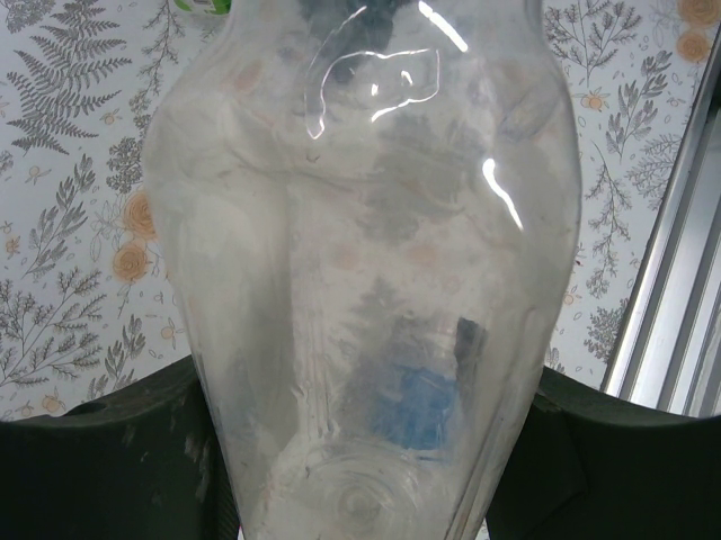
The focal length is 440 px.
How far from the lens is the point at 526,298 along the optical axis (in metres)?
0.33

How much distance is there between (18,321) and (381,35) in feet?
1.12

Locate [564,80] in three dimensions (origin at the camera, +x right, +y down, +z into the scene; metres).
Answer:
(0.178, -0.162, 0.372)

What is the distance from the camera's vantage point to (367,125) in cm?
26.0

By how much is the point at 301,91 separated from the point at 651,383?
0.33m

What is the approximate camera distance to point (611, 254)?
349mm

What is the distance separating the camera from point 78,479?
0.175ft

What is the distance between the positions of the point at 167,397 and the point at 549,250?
0.32 metres

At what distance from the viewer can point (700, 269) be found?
13.70 inches

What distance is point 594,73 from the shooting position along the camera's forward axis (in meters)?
0.38

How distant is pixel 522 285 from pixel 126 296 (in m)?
0.30

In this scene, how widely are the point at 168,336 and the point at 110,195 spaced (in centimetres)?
12.7

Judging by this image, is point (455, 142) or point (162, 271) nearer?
point (455, 142)

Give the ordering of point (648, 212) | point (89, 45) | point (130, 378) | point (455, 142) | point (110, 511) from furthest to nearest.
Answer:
point (89, 45), point (648, 212), point (130, 378), point (455, 142), point (110, 511)

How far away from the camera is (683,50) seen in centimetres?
37.9

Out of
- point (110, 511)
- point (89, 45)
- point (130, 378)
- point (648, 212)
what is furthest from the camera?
point (89, 45)

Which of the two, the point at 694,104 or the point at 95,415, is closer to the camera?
the point at 95,415

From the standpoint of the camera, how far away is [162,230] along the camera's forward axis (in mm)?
346

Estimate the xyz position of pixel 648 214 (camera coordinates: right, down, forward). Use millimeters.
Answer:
(237, -46, 355)

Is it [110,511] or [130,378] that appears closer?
[110,511]

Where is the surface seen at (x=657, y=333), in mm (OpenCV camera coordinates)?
(234, 49, 340)

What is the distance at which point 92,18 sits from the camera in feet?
1.26

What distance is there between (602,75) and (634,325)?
0.21m
